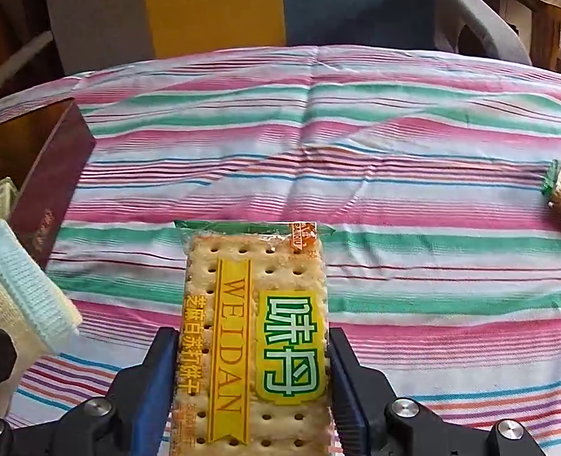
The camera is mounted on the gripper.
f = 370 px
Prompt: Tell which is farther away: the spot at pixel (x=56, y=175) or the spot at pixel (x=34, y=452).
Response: the spot at pixel (x=56, y=175)

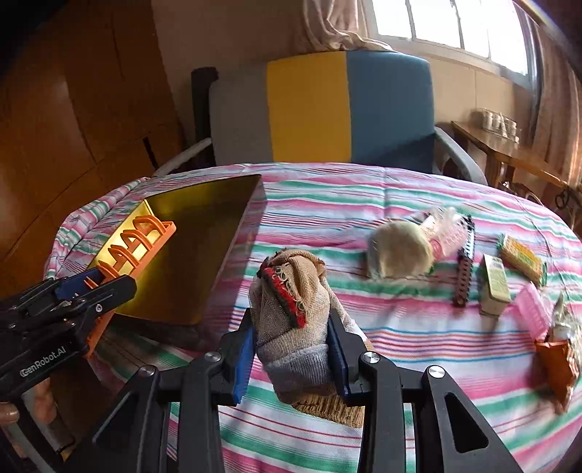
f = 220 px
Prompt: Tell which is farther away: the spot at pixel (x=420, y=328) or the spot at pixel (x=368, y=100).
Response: the spot at pixel (x=368, y=100)

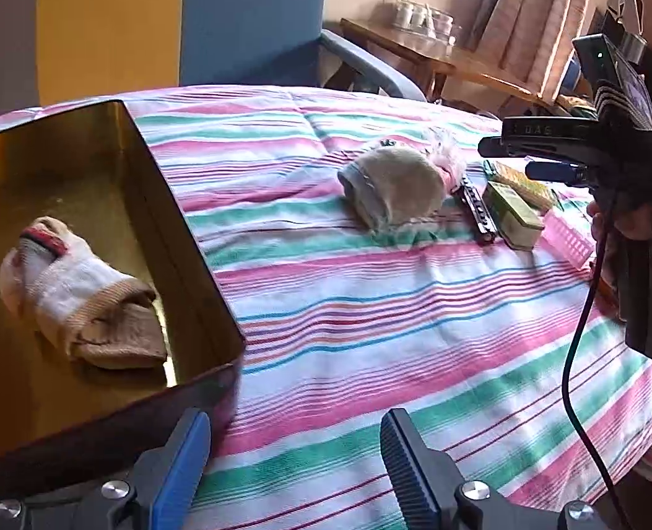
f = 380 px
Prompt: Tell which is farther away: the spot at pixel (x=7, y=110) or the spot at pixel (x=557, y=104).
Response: the spot at pixel (x=557, y=104)

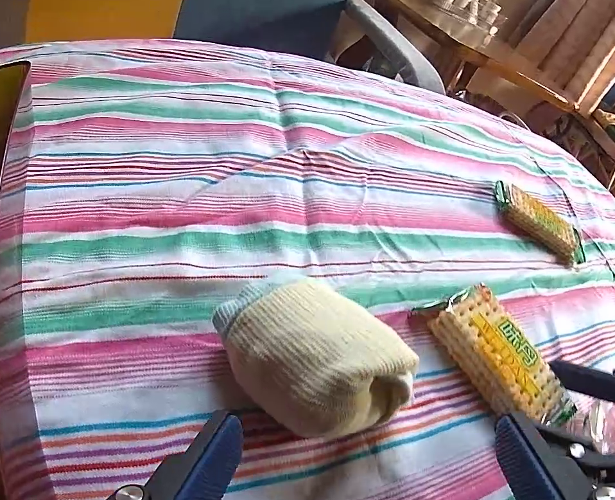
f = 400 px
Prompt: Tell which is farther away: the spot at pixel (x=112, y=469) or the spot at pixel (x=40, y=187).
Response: the spot at pixel (x=40, y=187)

